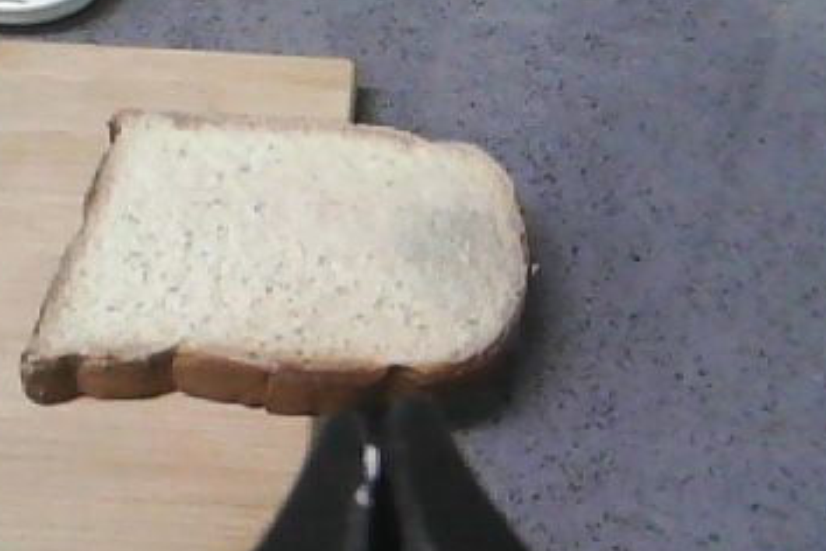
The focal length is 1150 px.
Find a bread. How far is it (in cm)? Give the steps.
Location: (285, 264)
Edges: (63, 256), (527, 275)
Size in the image = √((527 − 63)² + (275 − 256)²) = 464 px
Actual size ≈ 13.6 cm
Distance from the camera = focal length × actual size / size in the image = 1150 × 13.6 / 464 = 33.7 cm
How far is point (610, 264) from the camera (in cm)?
38.5
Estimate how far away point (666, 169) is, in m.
0.423
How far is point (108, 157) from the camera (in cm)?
37.0
